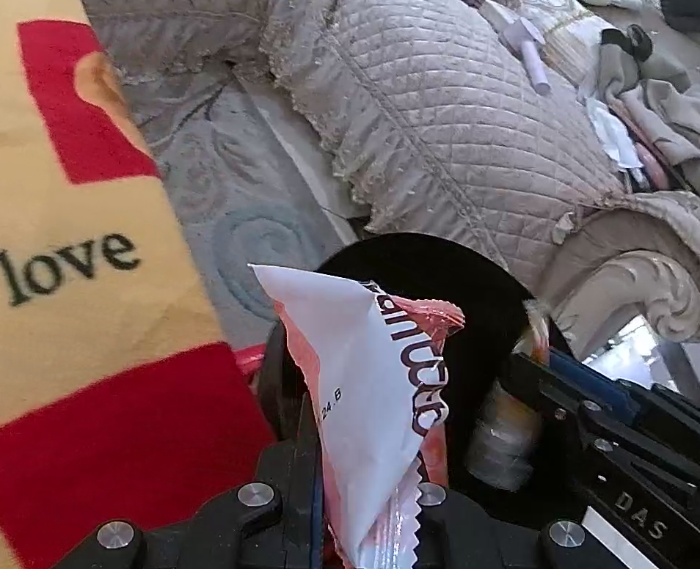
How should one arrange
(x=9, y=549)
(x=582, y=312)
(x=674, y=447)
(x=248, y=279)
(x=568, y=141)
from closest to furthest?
1. (x=9, y=549)
2. (x=674, y=447)
3. (x=582, y=312)
4. (x=568, y=141)
5. (x=248, y=279)

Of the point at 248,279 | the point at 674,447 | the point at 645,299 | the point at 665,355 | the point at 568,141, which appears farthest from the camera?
the point at 665,355

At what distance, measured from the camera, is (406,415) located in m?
0.090

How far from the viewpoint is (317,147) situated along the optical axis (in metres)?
0.975

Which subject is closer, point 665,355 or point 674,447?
point 674,447

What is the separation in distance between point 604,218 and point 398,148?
0.374 meters

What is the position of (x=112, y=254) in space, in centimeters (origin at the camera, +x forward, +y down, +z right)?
(15.6, -1.2, -9.1)

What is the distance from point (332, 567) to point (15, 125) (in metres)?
0.231

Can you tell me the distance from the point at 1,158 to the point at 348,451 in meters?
0.186

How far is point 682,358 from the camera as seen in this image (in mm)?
1351

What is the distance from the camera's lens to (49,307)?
13.3 cm

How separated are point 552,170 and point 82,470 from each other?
0.670m

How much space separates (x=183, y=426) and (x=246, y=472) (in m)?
0.027

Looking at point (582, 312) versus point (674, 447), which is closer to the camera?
point (674, 447)

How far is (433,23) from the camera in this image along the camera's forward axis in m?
0.722

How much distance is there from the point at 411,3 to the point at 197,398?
2.816ft

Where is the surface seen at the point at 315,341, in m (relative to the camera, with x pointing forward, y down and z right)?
(0.107, 0.014, -0.008)

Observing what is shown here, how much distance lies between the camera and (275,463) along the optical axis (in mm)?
91

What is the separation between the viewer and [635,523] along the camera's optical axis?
0.338 feet

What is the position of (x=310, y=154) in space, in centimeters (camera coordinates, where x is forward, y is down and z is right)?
(97.4, -29.0, -8.6)

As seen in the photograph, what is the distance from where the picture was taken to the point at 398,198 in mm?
791

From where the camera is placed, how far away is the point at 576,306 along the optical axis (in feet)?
1.988

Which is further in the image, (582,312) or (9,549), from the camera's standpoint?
(582,312)
